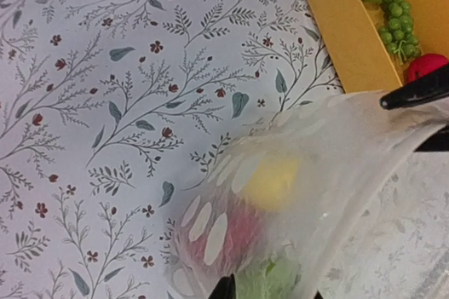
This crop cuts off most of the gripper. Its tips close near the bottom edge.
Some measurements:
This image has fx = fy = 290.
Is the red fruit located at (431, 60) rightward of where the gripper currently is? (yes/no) Yes.
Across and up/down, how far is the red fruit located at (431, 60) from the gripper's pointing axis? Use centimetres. right 23.8 / up 3.8
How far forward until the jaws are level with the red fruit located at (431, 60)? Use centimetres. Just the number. 31.5
